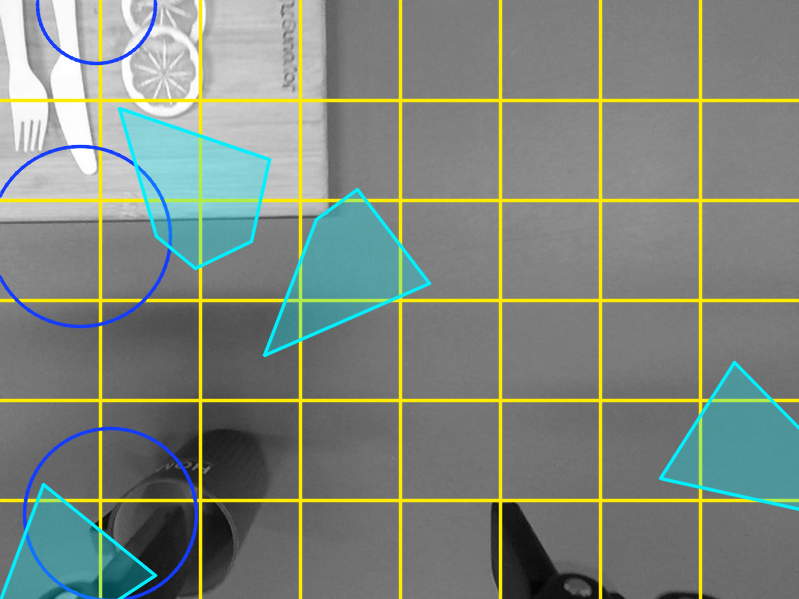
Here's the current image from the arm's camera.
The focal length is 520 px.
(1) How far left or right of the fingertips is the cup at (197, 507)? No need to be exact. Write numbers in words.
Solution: five inches to the left
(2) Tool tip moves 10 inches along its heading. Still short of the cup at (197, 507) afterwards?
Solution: no
